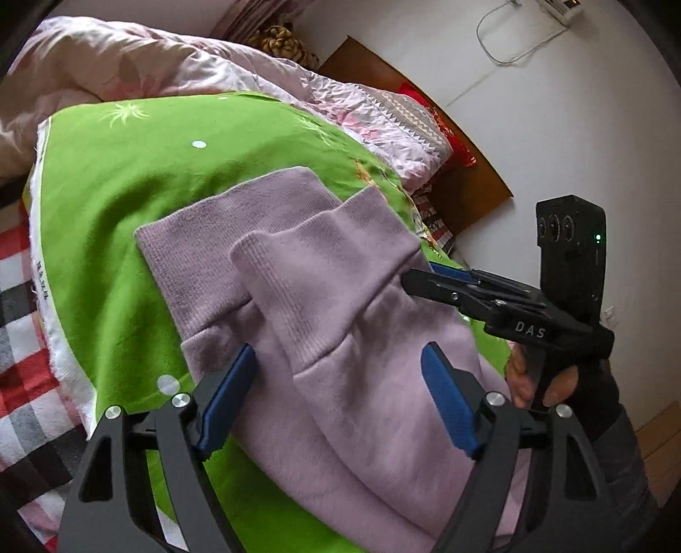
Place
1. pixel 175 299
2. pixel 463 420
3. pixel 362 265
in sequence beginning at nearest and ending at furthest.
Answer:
pixel 463 420
pixel 175 299
pixel 362 265

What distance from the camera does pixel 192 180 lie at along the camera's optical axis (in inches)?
4.88

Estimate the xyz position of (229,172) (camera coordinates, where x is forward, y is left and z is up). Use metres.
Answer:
(0.143, 0.067, 0.066)

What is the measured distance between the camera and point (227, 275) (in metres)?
0.110

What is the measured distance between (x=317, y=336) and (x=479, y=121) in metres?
1.666

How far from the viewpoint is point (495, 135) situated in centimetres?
117.4

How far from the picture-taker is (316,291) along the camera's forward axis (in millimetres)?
127

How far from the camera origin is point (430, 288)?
166mm

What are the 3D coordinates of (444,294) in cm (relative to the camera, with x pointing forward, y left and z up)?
(16.2, -6.8, -0.9)

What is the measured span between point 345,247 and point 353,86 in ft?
4.262

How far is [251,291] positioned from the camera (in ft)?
0.365

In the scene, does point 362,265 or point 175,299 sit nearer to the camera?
point 175,299

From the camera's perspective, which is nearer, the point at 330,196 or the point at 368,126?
the point at 330,196

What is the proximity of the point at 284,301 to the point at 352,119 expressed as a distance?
1122mm

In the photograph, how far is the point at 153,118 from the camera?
0.138 meters

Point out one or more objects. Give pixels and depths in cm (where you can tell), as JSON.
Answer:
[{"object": "green blanket", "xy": [128, 204], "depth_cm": 9.8}, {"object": "wooden headboard", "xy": [468, 187], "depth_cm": 133.2}, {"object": "lilac pants", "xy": [324, 323], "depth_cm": 12.0}, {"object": "red checked sheet", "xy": [21, 298]}]

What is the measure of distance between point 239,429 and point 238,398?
0.058ft

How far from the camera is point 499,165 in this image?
1230mm
